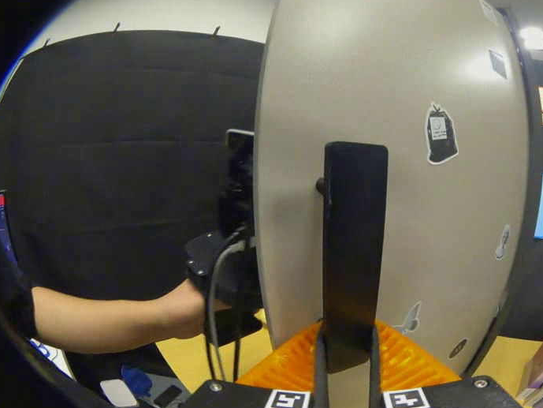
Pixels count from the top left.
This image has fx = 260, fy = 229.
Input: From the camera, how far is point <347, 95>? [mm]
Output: 120 millimeters.
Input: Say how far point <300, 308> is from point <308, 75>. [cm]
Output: That's roughly 14.0 centimeters.
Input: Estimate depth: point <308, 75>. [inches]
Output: Around 4.5 inches.
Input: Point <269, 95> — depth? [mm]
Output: Estimated at 109 millimeters.
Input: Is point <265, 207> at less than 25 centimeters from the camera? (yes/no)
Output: Yes
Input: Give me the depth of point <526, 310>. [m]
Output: Somewhere near 0.454 meters.
